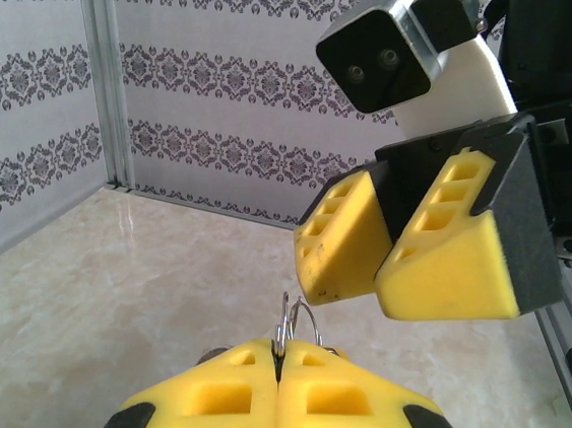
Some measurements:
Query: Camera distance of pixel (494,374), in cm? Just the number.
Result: 43.0
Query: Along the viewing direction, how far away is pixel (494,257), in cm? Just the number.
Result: 11.1
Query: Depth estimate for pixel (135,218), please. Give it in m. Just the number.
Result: 0.639
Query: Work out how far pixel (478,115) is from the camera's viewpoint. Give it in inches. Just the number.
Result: 6.5
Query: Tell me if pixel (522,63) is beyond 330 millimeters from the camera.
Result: No.
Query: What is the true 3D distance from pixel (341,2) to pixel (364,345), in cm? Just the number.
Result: 45.5
